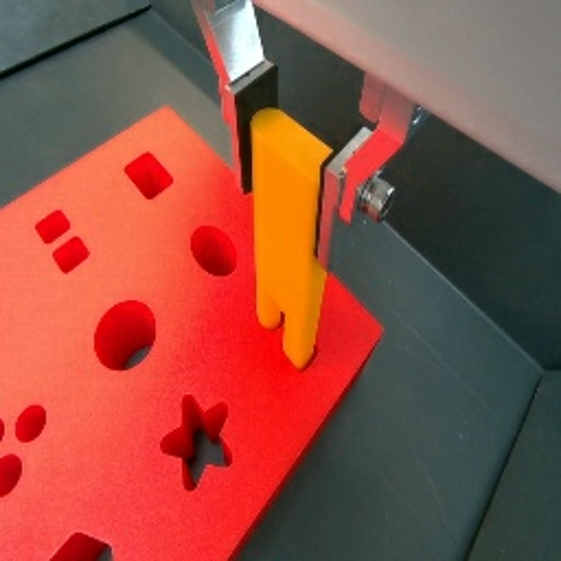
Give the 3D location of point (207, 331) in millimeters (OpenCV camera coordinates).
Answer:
(-42, 24, 212)

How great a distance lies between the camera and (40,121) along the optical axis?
34.8cm

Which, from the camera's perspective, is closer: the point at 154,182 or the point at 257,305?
the point at 257,305

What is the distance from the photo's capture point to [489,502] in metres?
0.23

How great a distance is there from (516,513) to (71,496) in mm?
255

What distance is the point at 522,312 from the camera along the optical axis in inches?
10.85

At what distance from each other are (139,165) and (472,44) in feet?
0.83

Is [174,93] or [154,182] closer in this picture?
[154,182]

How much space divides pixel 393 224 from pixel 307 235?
0.714 feet

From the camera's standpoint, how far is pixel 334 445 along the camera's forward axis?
0.24 meters

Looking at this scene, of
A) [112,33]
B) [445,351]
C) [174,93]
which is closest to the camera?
[445,351]

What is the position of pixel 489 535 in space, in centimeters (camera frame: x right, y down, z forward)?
(13.3, 11.8, 20.9)

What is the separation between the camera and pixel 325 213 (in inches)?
4.95

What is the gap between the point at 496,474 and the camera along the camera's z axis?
0.24m

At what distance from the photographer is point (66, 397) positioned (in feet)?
0.62

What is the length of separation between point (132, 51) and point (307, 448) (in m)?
0.40

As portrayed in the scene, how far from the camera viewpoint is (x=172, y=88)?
39.0 cm

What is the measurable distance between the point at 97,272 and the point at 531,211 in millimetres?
304

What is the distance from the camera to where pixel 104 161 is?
10.41 inches

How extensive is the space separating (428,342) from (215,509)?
0.20 metres

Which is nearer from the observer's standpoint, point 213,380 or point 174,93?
point 213,380

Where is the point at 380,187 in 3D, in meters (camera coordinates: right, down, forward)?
(0.036, -0.024, 0.115)

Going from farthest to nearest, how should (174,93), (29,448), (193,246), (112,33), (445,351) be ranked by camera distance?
(112,33) > (174,93) > (445,351) > (193,246) > (29,448)
